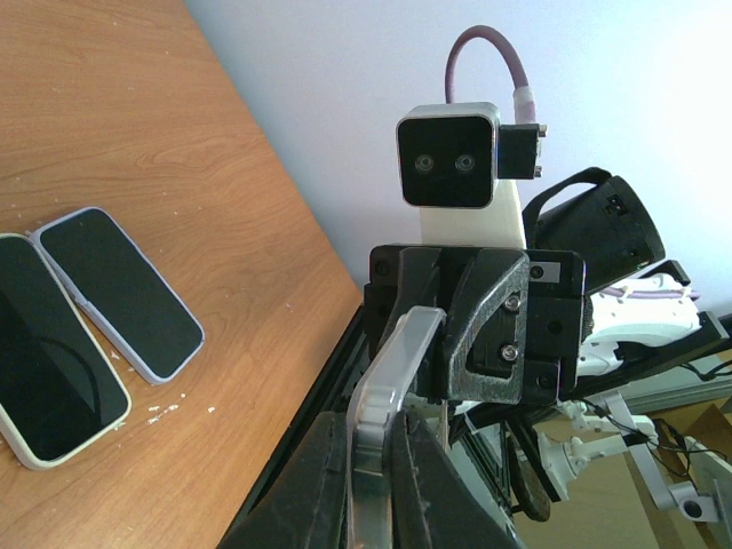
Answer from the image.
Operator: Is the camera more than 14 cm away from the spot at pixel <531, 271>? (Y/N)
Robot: Y
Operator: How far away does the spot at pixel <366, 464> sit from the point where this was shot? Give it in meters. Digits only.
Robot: 0.091
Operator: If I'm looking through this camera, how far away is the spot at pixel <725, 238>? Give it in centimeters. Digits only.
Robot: 67.2
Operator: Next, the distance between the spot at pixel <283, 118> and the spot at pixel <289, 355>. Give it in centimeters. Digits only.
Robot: 43.6
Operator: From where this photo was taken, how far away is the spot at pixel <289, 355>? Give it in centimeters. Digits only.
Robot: 54.3
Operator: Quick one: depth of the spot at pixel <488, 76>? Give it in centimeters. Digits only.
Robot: 67.0
